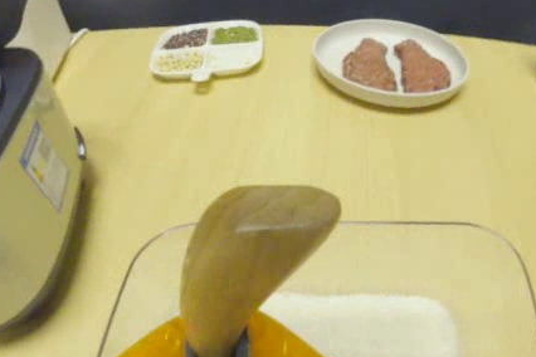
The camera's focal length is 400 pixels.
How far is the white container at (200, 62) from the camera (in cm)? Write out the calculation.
Real span ≈ 16.2 cm
Opposite edges: (150, 58), (263, 46)
Span in the image = √((263 - 150)² + (58 - 46)²) = 114 px
Distance from the camera = focal length · real span / span in the image = 400 · 16.2 / 114 = 56.8 cm
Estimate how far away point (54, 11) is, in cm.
60.6
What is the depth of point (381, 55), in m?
0.491
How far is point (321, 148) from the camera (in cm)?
39.3
